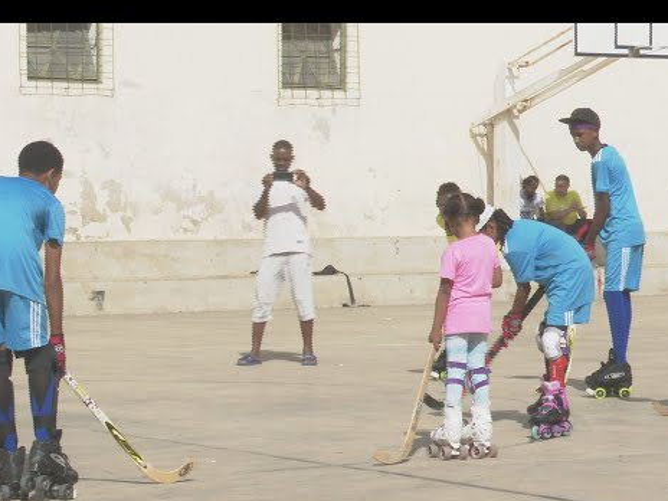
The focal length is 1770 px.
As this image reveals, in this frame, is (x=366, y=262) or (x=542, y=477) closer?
(x=542, y=477)

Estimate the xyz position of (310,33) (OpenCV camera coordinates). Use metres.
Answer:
(-0.32, -2.95, 24.15)

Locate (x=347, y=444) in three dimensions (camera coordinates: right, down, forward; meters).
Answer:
(0.08, 1.10, 10.00)

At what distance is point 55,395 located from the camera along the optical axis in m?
8.33

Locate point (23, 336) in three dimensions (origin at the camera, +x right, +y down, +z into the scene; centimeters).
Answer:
(-144, 40, 819)

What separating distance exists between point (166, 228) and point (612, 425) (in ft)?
42.5

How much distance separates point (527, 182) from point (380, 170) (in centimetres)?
210

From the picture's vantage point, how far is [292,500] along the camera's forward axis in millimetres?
8049

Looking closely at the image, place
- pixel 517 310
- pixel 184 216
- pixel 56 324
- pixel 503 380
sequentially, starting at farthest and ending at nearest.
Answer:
pixel 184 216
pixel 503 380
pixel 517 310
pixel 56 324

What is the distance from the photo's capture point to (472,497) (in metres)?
8.07

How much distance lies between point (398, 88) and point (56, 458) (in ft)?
55.3

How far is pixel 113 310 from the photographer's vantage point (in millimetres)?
21547

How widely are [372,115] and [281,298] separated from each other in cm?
315

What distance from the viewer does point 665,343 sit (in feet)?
55.3

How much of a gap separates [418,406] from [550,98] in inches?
652

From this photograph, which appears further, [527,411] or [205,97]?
[205,97]

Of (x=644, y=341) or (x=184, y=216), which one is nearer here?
(x=644, y=341)

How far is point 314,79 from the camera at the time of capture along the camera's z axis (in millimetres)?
24108

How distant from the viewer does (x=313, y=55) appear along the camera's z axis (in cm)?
2418

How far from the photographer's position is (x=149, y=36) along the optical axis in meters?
22.9

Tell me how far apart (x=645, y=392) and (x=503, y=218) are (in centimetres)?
295

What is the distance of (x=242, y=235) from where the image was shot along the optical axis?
2352 centimetres

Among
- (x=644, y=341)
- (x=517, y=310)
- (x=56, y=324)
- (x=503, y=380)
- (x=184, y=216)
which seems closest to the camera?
(x=56, y=324)
